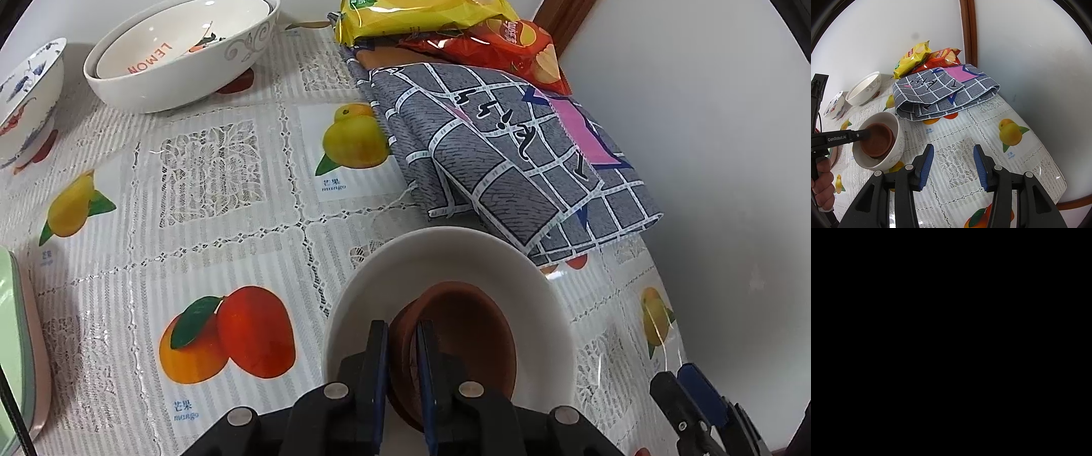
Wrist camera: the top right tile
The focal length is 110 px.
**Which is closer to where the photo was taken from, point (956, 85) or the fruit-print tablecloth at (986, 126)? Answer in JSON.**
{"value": "fruit-print tablecloth at (986, 126)"}

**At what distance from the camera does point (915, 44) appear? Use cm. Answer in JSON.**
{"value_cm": 39.9}

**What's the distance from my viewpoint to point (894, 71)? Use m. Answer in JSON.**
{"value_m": 0.358}

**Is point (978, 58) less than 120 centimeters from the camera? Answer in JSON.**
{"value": true}

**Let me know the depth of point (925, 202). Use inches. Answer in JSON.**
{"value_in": 5.4}

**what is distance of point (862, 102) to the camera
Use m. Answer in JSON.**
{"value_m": 0.307}

